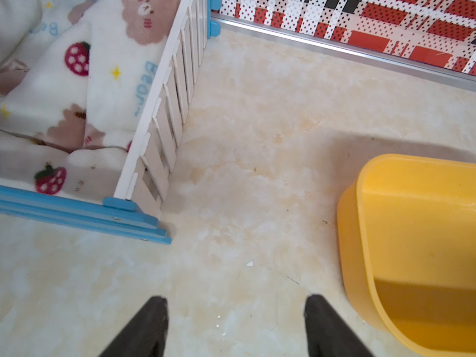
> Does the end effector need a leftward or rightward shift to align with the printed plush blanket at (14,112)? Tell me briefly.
Going by the photo, left.
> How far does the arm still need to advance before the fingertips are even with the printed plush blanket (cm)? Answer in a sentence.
The printed plush blanket is 16.9 cm ahead.
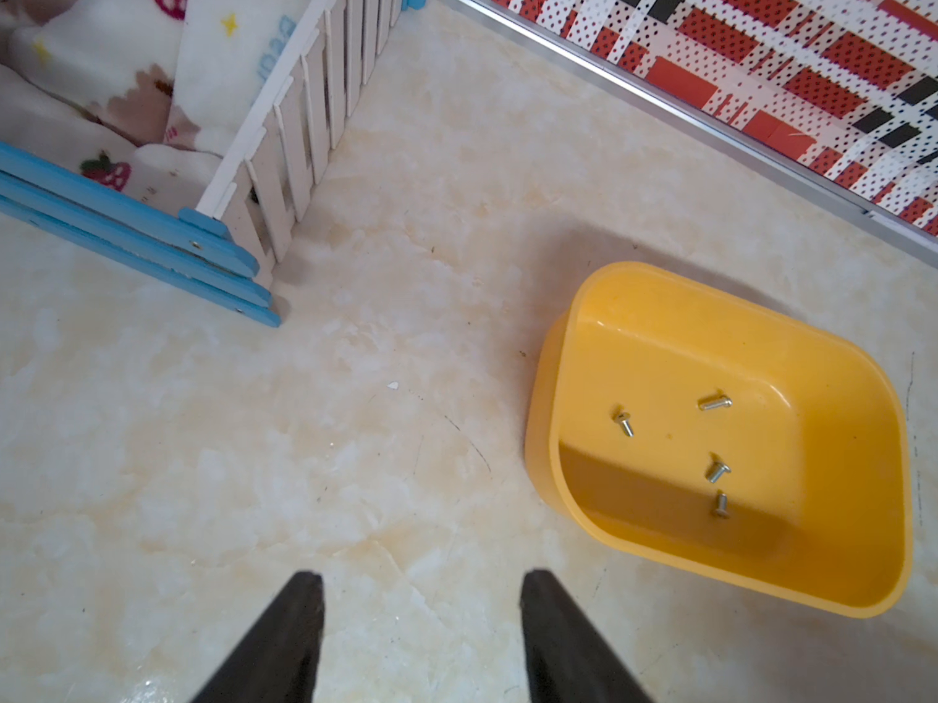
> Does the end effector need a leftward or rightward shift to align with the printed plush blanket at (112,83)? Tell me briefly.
Going by the photo, left.
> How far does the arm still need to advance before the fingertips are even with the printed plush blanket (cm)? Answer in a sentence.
The printed plush blanket is 23.4 cm ahead.
